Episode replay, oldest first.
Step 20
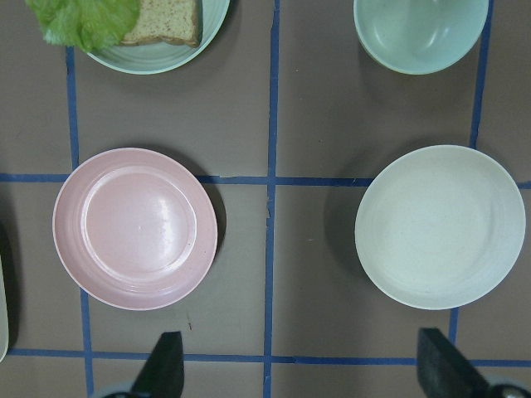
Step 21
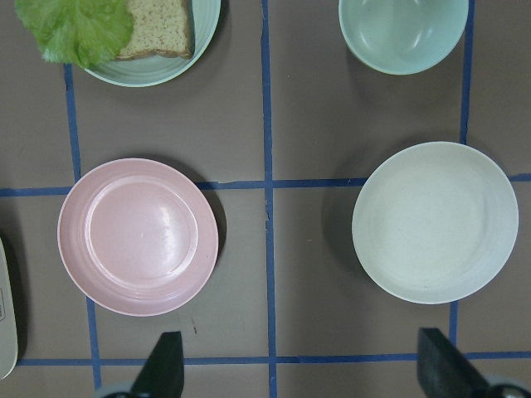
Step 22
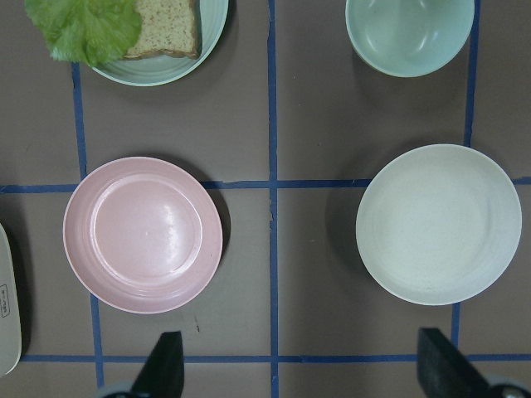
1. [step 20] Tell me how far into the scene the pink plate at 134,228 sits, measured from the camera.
49.0 centimeters.
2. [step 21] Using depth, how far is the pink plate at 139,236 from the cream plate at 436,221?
38.0 centimeters.
